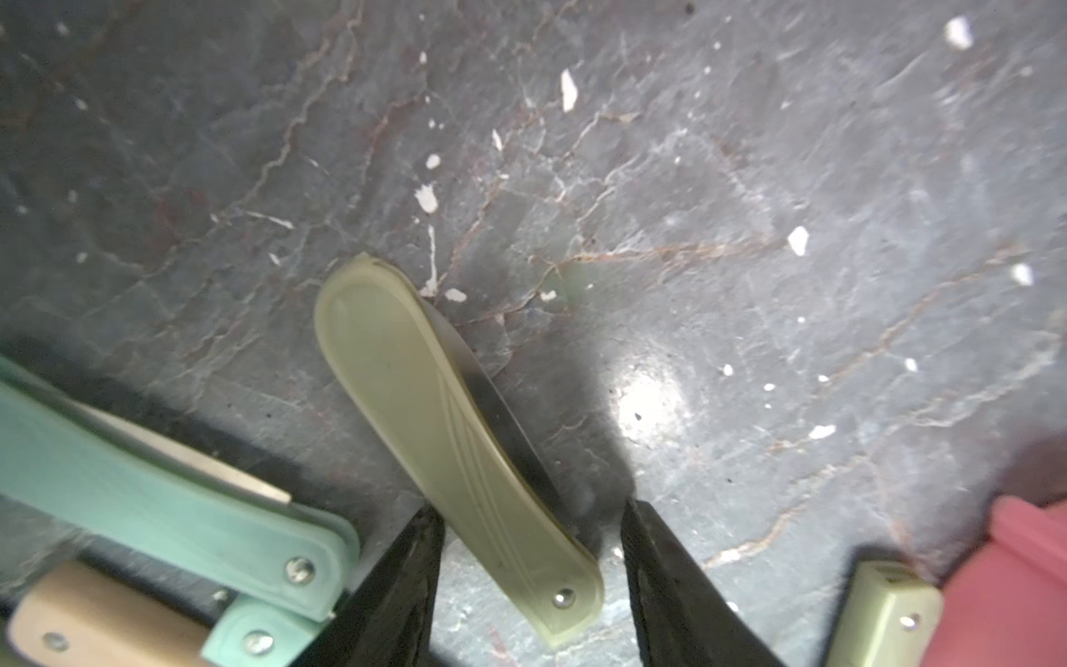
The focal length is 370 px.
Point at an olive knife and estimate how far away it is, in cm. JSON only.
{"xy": [439, 439], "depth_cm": 8.3}
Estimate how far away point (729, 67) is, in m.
0.077
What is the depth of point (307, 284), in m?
0.082
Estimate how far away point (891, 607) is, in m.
0.098
